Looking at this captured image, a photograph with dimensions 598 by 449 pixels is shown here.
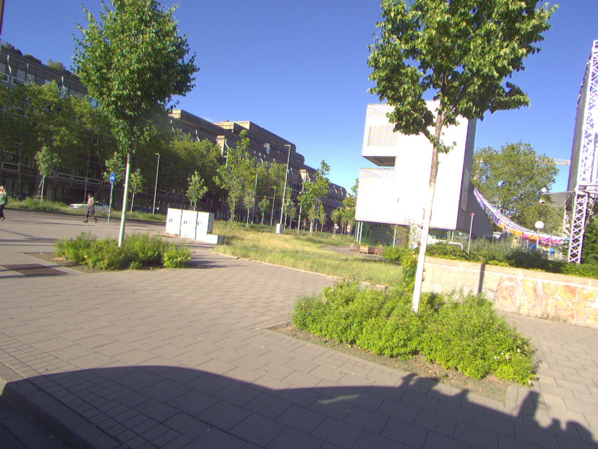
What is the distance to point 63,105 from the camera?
54.1 metres

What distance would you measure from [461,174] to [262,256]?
2412 cm

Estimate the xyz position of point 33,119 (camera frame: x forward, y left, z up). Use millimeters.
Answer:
(53574, 36485, 13841)

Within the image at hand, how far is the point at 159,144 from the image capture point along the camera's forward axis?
30.8 ft

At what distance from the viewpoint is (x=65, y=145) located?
50938 mm

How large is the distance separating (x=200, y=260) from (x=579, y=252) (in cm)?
1369

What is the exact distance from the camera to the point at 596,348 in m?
5.38

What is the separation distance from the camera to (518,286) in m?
7.65

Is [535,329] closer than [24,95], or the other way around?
[535,329]

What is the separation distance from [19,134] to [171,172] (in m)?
22.8

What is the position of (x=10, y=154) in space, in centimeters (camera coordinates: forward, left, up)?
(5180, 3830, 886)

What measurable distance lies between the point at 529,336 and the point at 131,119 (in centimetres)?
945

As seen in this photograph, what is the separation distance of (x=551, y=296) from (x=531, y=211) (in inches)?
2577

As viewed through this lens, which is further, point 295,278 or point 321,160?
point 321,160

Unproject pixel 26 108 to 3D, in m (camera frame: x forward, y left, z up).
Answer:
(51.46, 35.92, 14.71)

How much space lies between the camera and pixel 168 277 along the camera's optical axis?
7624 millimetres

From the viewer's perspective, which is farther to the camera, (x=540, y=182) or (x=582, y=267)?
(x=540, y=182)

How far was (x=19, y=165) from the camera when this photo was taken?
5892cm

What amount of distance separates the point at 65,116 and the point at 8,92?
6470 mm

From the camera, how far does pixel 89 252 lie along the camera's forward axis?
7953 millimetres

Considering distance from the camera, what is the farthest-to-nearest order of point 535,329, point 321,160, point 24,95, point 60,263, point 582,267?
point 24,95
point 321,160
point 582,267
point 60,263
point 535,329

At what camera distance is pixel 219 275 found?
8365mm

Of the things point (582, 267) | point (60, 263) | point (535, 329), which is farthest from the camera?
point (582, 267)
